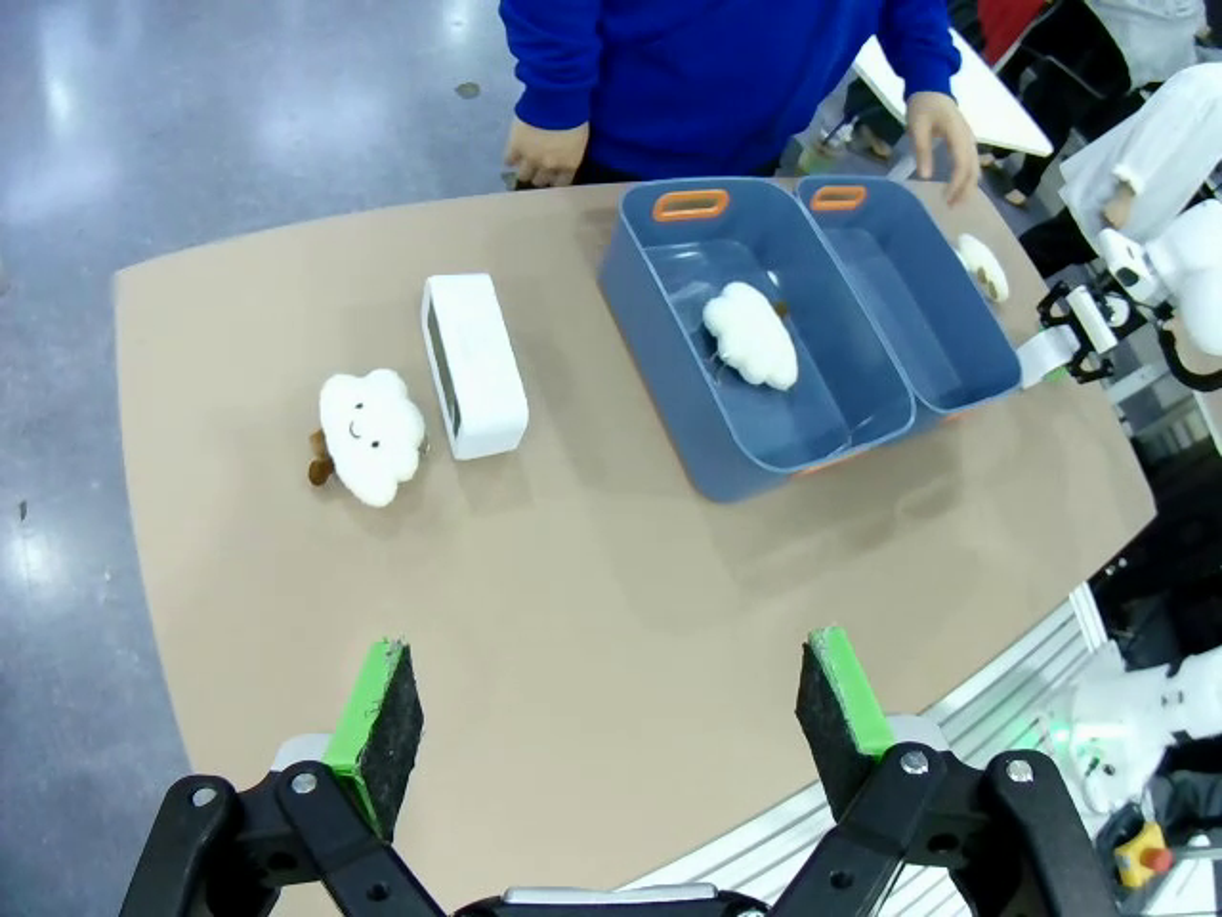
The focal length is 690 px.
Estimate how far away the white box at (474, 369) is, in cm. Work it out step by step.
True size ≈ 13.7 cm
Endpoints: (451, 275), (496, 453)
Apparent size = √((496 − 451)² + (453 − 275)²) = 184 px
Depth = focal length × true size ÷ apparent size = 690 × 13.7 ÷ 184 = 51.4 cm
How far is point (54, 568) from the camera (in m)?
1.070
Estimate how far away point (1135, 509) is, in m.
0.794
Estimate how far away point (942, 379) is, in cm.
72.1
